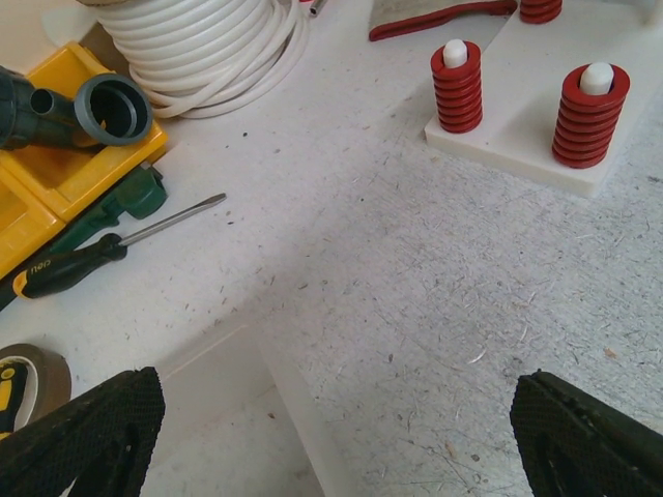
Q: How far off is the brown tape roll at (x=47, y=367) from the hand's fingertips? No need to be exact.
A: That's about 11 inches.
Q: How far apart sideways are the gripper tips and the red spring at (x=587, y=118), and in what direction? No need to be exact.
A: Around 5 inches right.
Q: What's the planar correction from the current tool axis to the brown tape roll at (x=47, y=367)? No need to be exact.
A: Move 8 inches left and 5 inches down.
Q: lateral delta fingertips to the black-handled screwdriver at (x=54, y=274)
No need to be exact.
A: Should be 9 inches left.
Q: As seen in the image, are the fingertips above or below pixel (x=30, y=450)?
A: In the image, the fingertips are above pixel (x=30, y=450).
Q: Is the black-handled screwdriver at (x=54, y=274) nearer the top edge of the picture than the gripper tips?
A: Yes.
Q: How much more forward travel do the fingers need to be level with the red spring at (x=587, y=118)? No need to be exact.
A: 6 inches from the fingertips.
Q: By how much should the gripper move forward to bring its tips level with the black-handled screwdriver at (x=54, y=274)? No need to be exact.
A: It's 9 inches.
